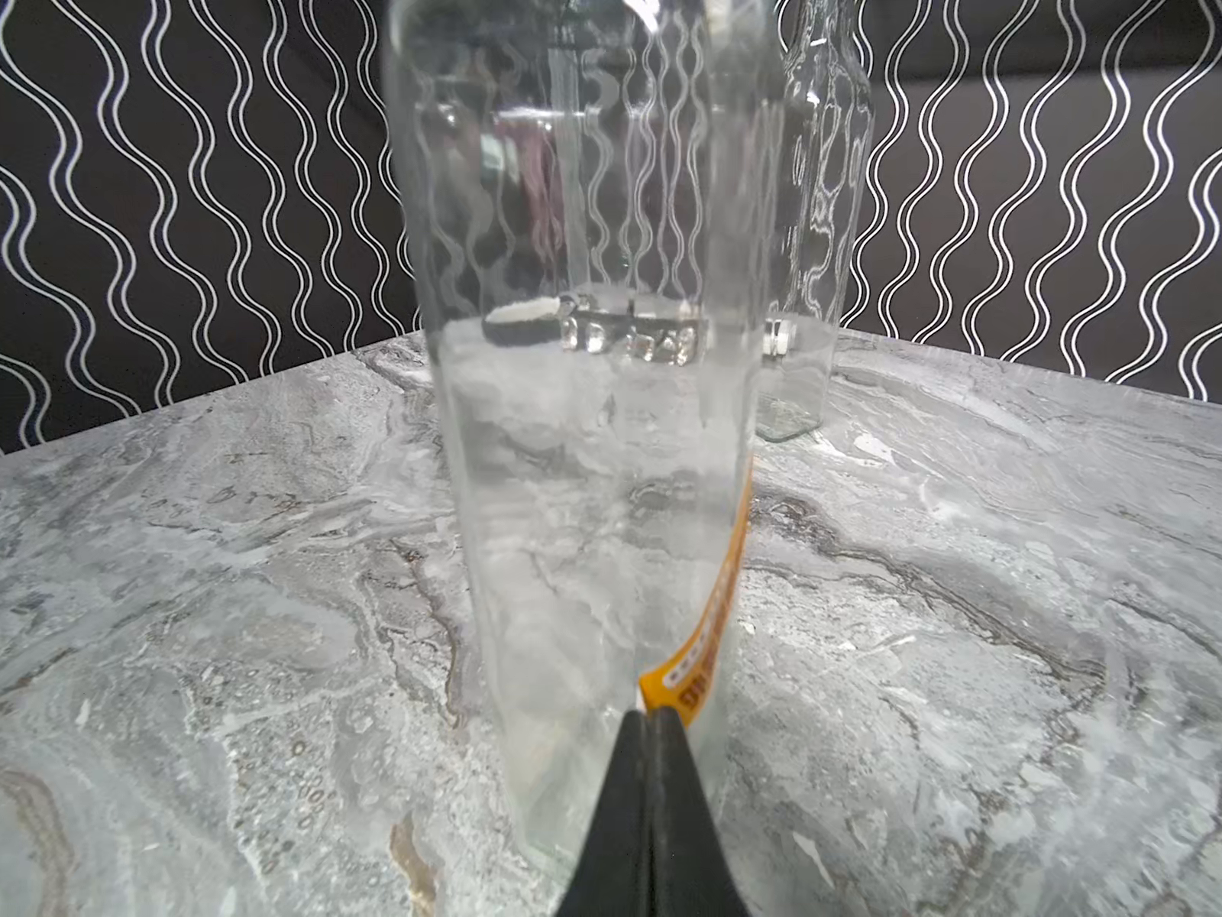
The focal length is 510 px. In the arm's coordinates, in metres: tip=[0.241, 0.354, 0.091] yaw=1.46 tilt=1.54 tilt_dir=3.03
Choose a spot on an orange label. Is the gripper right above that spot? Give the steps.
Orange label: pixel (688, 663)
Spot straight below the gripper: below the image
Error right in the image: about 0.006 m
Error up in the image: about 0.016 m
Image right, in the arm's axes = (cos(yaw), sin(yaw)) = (cos(1.46), sin(1.46)) = (0.111, 0.994)
Image up, in the arm's axes = (-sin(yaw), cos(yaw)) = (-0.994, 0.111)
Move = error right * image right + error up * image up = 0.006 * (0.111, 0.994) + 0.016 * (-0.994, 0.111) = (-0.015, 0.008) m
Goal = tip + move = (0.241, 0.354) + (-0.015, 0.008) = (0.226, 0.362) m
Length of the move = sqrt((-0.015)^2 + 0.008^2) = 0.017 m
Lined up (within 0.02 m)? 0.017 < 0.02, so yes
